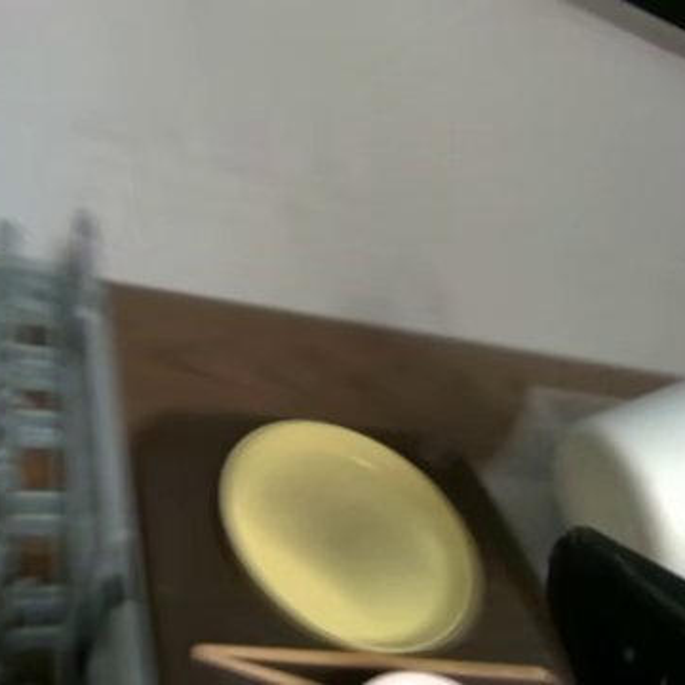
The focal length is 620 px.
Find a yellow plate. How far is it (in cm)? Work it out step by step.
Pixel: (349, 533)
Endpoints: (247, 435), (450, 638)
Size in the image = √((450 - 247)² + (638 - 435)²) = 287 px
Real size ≈ 18.8 cm
Distance from the camera = focal length · real size / size in the image = 620 · 18.8 / 287 = 40.6 cm
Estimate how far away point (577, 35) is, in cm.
54.6
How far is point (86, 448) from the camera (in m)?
0.330
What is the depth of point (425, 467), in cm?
53.2
